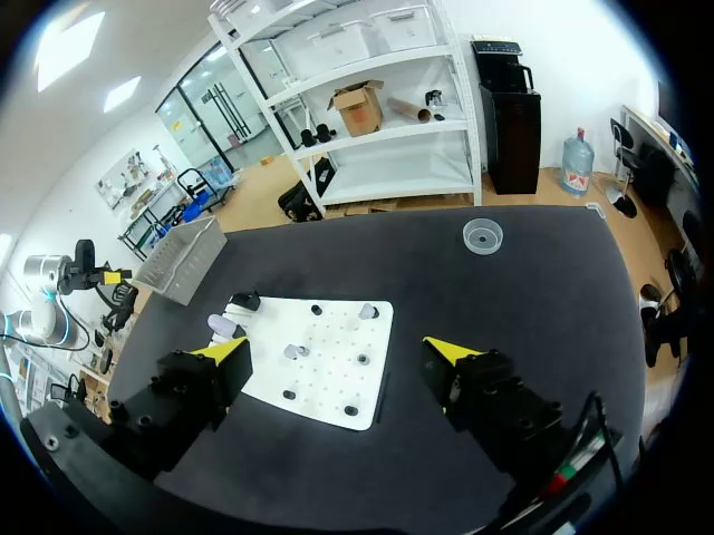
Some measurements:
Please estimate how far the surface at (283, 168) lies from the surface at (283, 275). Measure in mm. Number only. 3015
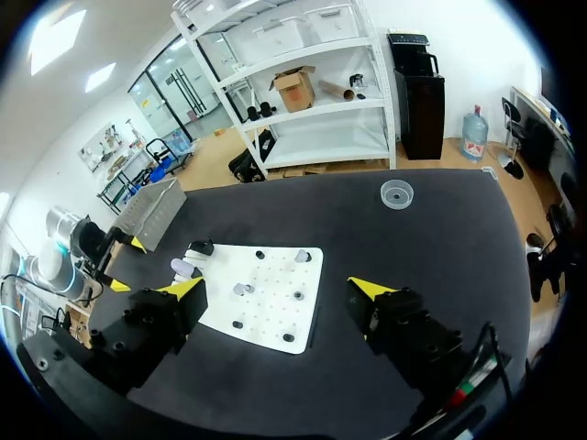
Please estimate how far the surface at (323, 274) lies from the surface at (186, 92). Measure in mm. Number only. 4284
